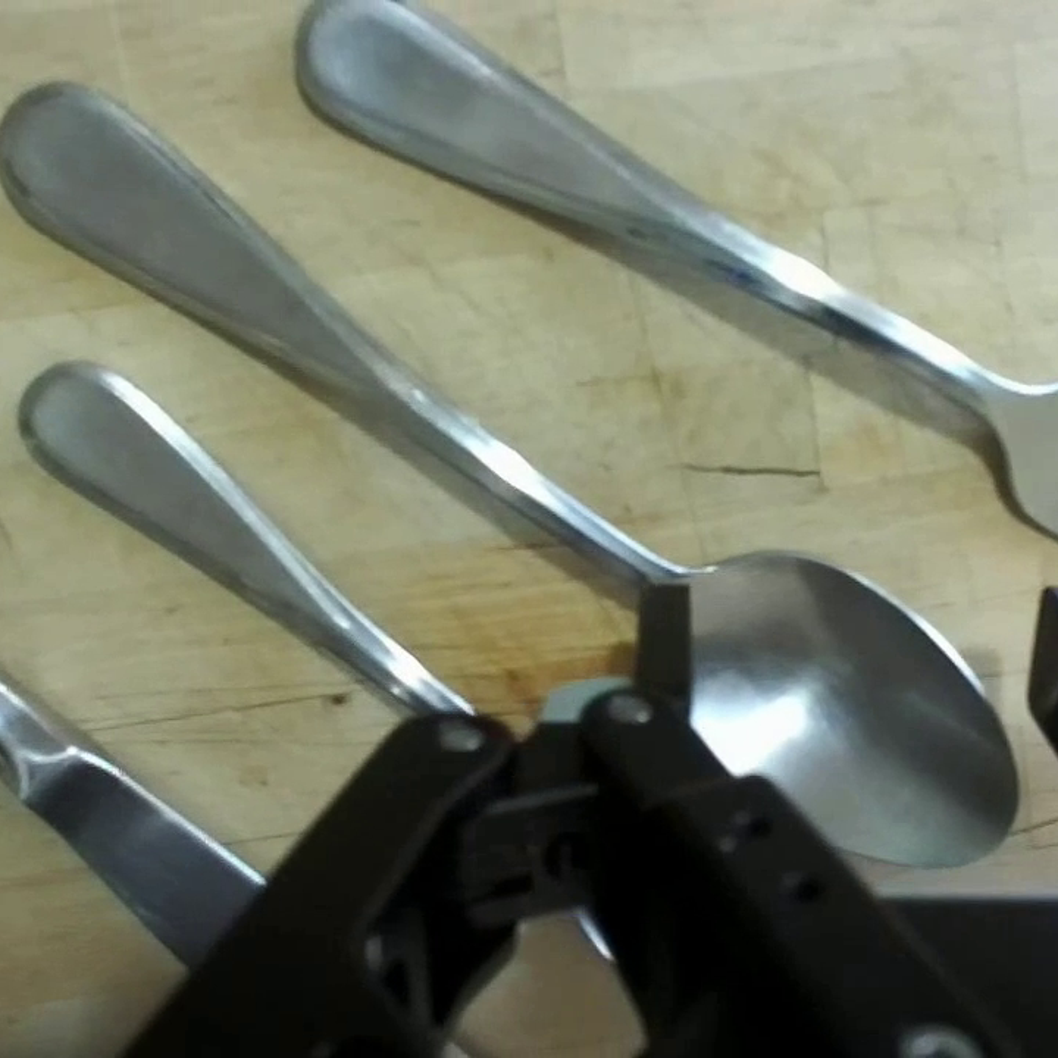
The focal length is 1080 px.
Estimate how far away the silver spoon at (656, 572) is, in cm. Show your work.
Actual span ≈ 19.8 cm
Edges: (10, 108), (1008, 825)
Span in pixels = √((1008 - 10)² + (825 - 108)²) = 1229 px
Depth = focal length · actual span / span in pixels = 1080 · 19.8 / 1229 = 17.4 cm
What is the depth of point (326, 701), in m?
0.186
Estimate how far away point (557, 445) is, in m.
0.184
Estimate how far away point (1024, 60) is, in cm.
18.0
